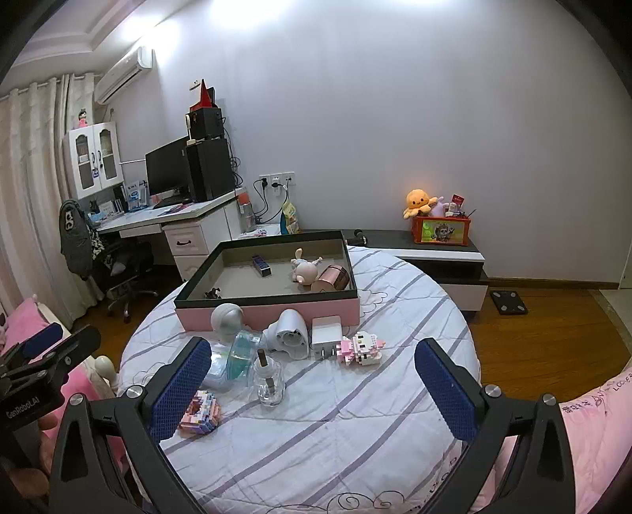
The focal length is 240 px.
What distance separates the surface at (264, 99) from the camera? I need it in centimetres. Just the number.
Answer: 124.8
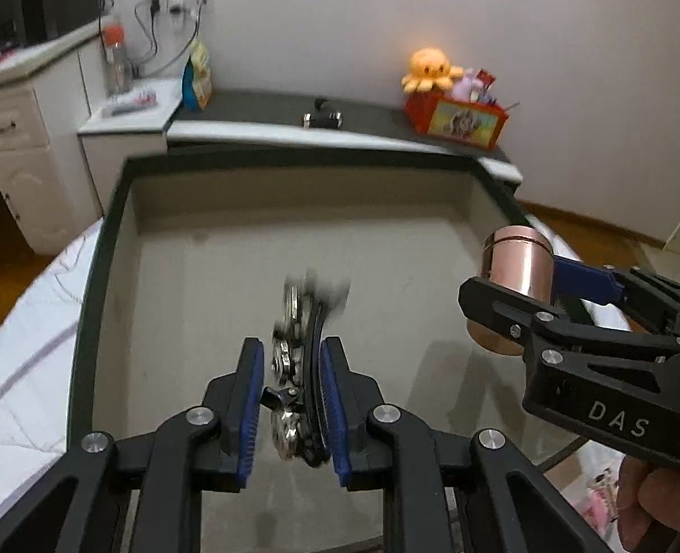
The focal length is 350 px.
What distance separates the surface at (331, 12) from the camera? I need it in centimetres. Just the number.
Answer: 92.4
